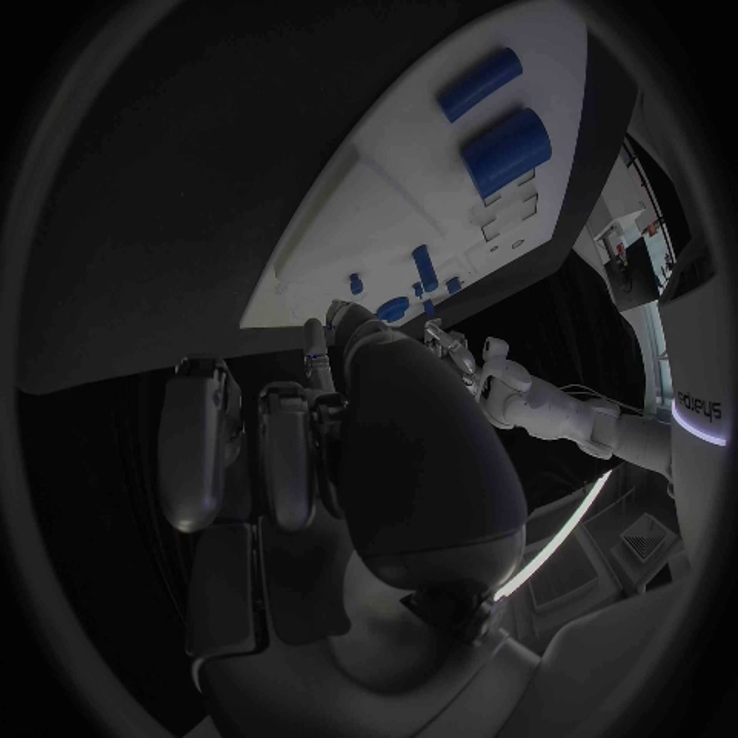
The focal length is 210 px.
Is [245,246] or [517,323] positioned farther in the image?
[517,323]

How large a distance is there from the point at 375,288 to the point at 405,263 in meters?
0.047

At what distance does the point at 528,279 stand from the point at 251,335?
2.298 feet

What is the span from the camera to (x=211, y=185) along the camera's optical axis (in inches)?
3.41

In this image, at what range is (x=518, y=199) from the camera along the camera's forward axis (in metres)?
0.141

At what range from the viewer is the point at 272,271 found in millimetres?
173

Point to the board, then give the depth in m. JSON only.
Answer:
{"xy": [400, 202], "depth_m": 0.133}

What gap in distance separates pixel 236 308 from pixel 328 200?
159 mm

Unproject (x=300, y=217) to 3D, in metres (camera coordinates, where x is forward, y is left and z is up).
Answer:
(0.131, 0.046, 0.088)

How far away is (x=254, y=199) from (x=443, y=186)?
0.148m

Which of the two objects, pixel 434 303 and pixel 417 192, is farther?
pixel 434 303

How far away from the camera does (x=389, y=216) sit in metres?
0.144

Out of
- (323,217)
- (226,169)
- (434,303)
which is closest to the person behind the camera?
(226,169)

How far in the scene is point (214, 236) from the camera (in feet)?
0.390

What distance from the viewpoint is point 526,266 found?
0.382 meters

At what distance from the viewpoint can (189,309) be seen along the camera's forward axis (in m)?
0.170

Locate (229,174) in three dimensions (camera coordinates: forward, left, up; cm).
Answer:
(8.8, 8.1, 9.4)

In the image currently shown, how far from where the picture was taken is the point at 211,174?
8.1cm
